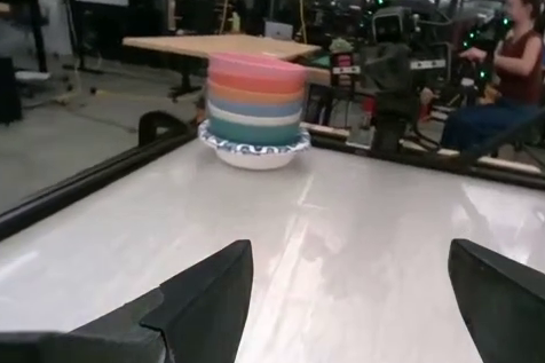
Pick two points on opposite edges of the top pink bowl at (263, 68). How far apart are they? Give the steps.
Physical size ≈ 14.4 cm
Edge pixels: (209, 62), (305, 73)
Size in the image = √((305 − 209)² + (73 − 62)²) = 97 px
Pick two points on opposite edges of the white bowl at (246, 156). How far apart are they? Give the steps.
Physical size ≈ 15.1 cm
Edge pixels: (205, 143), (301, 151)
Size in the image = √((301 − 205)² + (151 − 143)²) = 96 px
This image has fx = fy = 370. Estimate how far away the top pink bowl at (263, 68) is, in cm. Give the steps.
Distance from the camera = focal length × physical size ÷ size in the image = 370 × 14.4 ÷ 97 = 54.9 cm
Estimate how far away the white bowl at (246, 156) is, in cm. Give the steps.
Distance from the camera = focal length × physical size ÷ size in the image = 370 × 15.1 ÷ 96 = 58.2 cm
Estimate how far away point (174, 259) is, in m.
0.384
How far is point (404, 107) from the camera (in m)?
0.695
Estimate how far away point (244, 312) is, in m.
0.097
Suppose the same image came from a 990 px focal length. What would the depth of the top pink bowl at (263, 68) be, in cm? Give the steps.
Distance from the camera = focal length × physical size ÷ size in the image = 990 × 14.4 ÷ 97 = 147.0 cm
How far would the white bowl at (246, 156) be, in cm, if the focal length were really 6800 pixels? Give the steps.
Distance from the camera = focal length × physical size ÷ size in the image = 6800 × 15.1 ÷ 96 = 1069.6 cm
